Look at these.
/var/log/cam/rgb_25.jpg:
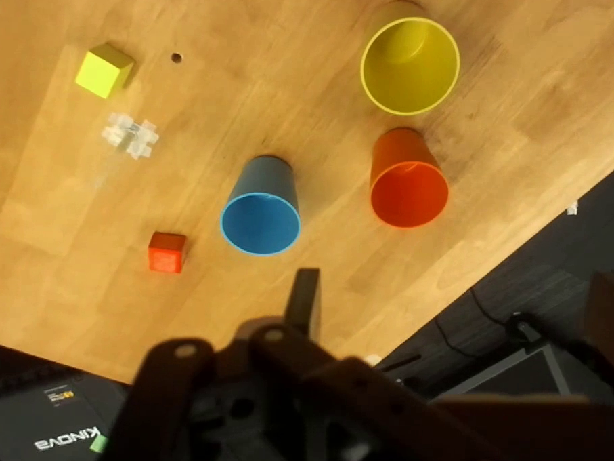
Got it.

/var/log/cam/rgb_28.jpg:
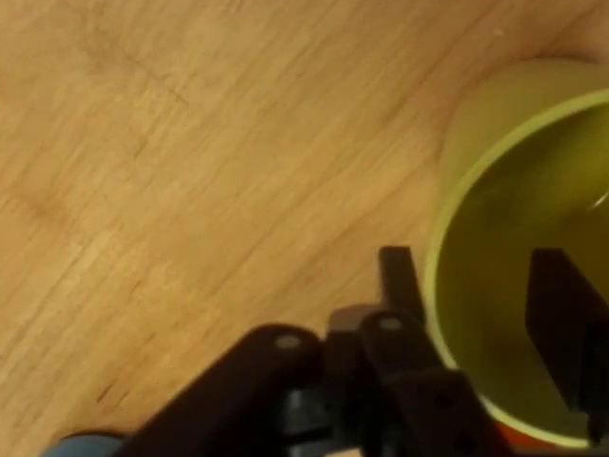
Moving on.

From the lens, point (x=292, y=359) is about 11.5 cm away.
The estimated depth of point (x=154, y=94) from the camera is 21.2 cm.
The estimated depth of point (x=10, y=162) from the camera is 22.7 cm.
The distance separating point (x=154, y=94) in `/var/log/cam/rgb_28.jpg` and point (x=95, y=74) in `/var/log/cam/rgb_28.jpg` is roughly 1.8 cm.
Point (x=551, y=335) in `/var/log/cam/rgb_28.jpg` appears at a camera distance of 15.2 cm.
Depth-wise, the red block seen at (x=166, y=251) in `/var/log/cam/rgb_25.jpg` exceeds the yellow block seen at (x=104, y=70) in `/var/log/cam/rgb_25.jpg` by 13.5 cm.
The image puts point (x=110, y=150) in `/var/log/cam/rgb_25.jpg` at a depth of 53.4 cm.
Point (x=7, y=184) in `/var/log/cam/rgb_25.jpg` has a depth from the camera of 56.6 cm.
